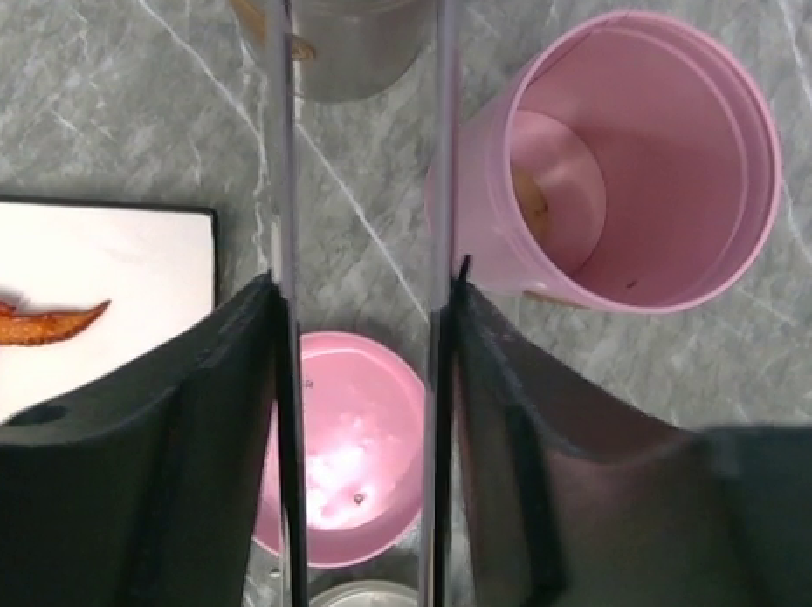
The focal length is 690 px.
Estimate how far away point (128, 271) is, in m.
0.348
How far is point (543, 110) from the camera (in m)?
0.391
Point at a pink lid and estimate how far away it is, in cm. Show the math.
Position in the image: (364, 398)
Edge pixels: (362, 338), (368, 559)
Apparent size = sqrt((368 - 362)**2 + (559 - 338)**2) = 221 px
True size ~ 10.6 cm
Distance from the camera = focal length * true size / apparent size = 690 * 10.6 / 221 = 33.1 cm
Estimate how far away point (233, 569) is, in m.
0.096
